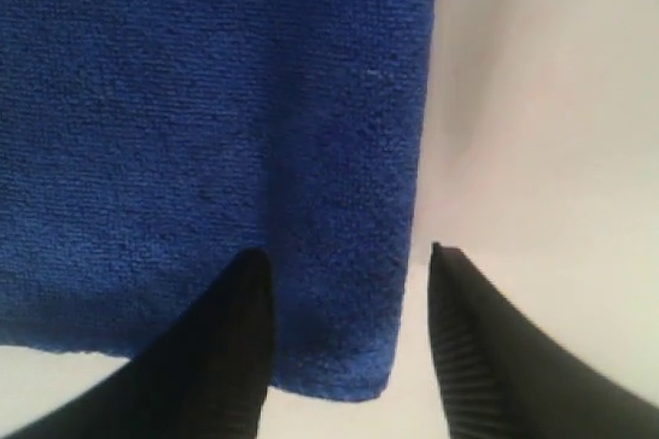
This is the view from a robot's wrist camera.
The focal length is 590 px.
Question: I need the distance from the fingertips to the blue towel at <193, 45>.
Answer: About 6.1 cm

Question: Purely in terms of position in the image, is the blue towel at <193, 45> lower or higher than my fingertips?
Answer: Higher

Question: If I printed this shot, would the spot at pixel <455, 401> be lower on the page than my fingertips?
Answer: Yes

